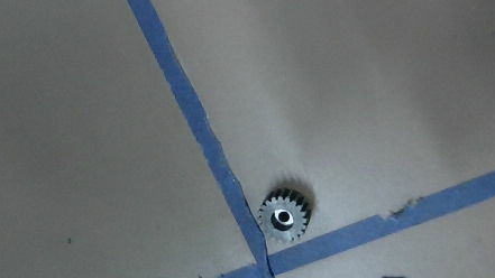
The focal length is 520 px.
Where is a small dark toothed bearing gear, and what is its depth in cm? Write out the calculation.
Location: (283, 216)
Opposite edges: (262, 203), (307, 225)
Size in the image = sqrt((307 - 262)^2 + (225 - 203)^2) = 50 px
True size ≈ 2.2 cm
Depth = focal length * true size / size in the image = 520 * 2.2 / 50 = 22.9 cm
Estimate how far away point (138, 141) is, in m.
0.247
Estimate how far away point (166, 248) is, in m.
0.254
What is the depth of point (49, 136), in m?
0.260
